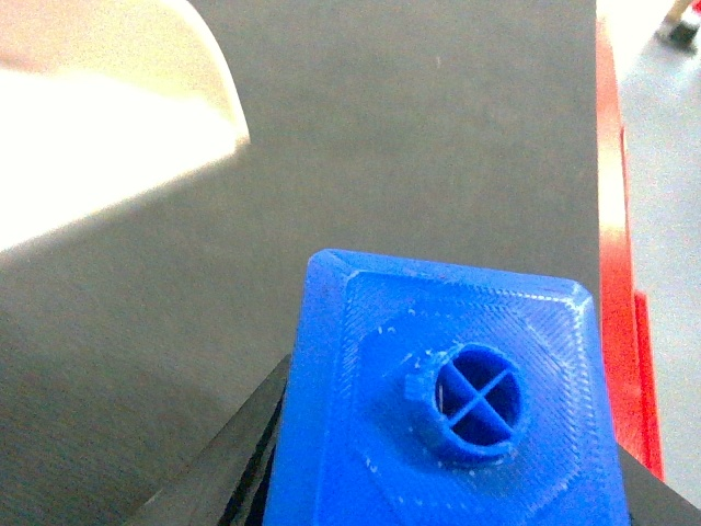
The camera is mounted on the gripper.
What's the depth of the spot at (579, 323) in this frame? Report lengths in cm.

6.7 cm.

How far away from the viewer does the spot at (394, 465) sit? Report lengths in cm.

5.9 cm.

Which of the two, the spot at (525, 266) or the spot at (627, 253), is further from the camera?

The spot at (627, 253).

